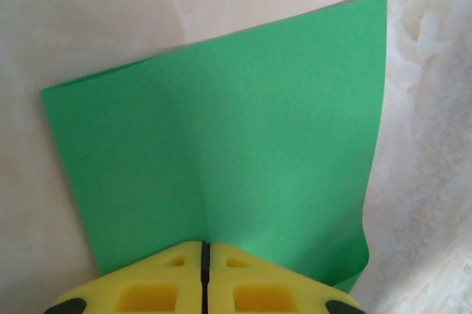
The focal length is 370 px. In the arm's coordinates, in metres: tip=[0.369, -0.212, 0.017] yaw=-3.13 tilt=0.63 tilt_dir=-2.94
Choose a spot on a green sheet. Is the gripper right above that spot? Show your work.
Green sheet: pixel (237, 138)
Going straight down, the gripper lands at: (201, 257)
Offset right in the image: about 0.009 m
Offset up in the image: about 0.032 m
Image right, in the arm's axes = (cos(yaw), sin(yaw)) = (cos(-3.13), sin(-3.13)) = (-1.000, -0.012)
Image up, in the arm's axes = (-sin(yaw), cos(yaw)) = (0.012, -1.000)
Move = offset right * image right + offset up * image up = 0.009 * (-1.000, -0.012) + 0.032 * (0.012, -1.000) = (-0.009, -0.032) m
New position = tip + move = (0.369, -0.212) + (-0.009, -0.032) = (0.360, -0.244) m
Length of the move = sqrt((-0.009)^2 + (-0.032)^2) = 0.033 m
Lined up (within 0.02 m)? 0.033 >= 0.02, so no
